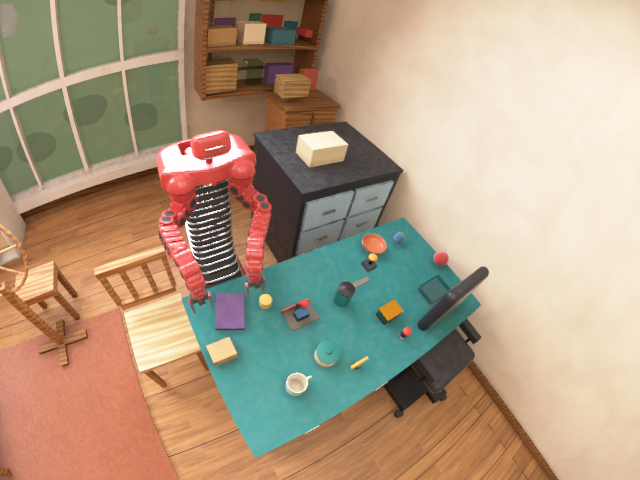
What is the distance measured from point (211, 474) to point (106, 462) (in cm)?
81.1

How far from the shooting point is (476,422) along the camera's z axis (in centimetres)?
200.4

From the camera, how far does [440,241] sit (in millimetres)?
2358

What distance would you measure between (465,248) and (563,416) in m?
1.75

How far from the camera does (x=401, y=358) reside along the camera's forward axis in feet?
5.04

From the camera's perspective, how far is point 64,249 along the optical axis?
2.30 meters

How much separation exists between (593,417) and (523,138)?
2.20m

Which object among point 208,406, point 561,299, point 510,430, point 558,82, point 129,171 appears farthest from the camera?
point 129,171

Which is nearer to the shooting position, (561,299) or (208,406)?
(561,299)

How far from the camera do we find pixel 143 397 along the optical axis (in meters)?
1.69

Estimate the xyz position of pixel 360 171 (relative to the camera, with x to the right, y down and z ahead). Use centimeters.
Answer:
(31.7, -53.6, 223.8)

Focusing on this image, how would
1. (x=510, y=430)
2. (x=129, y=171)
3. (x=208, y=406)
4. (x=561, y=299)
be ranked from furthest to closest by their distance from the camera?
(x=129, y=171) → (x=510, y=430) → (x=208, y=406) → (x=561, y=299)

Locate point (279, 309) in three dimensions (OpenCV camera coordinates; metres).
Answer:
(-0.228, 0.391, 1.611)

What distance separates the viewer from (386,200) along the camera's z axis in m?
2.64

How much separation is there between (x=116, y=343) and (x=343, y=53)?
340.4cm

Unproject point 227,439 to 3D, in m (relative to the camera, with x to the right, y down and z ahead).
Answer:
(-0.656, 1.414, 1.674)

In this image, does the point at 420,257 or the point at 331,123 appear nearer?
the point at 420,257

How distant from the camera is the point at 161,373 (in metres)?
1.87

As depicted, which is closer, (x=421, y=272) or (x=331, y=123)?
(x=421, y=272)

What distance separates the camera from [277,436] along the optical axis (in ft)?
3.78

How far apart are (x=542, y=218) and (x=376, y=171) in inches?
51.85

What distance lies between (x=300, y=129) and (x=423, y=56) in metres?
1.25

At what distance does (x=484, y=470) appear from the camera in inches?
66.64
